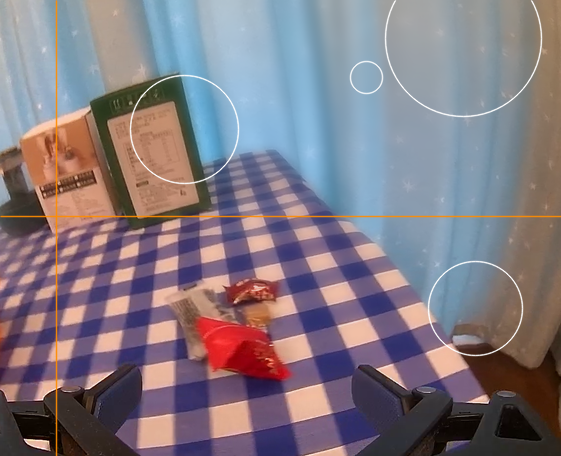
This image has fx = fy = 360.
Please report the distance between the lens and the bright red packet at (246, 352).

From the lens, the bright red packet at (246, 352) is about 24.9 centimeters away.

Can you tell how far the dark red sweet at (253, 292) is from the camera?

The dark red sweet at (253, 292) appears at a camera distance of 34.0 centimeters.

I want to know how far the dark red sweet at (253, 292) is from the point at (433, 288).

The straight-line distance between the dark red sweet at (253, 292) and the point at (433, 288) is 75.0 centimeters.

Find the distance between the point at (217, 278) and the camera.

Along the camera's viewing axis, the point at (217, 278) is 38.3 centimeters out.

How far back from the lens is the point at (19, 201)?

The distance from the camera to the point at (19, 201) is 56.9 centimeters.

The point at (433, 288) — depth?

From where the picture was taken, the point at (433, 288) is about 93.7 centimeters away.

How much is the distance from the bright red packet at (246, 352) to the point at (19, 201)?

Between the bright red packet at (246, 352) and the point at (19, 201), the distance is 58.2 centimeters.

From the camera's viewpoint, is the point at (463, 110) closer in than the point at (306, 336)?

nope

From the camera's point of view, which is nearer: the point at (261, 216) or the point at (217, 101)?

For the point at (261, 216) versus the point at (217, 101), closer to the camera is the point at (261, 216).

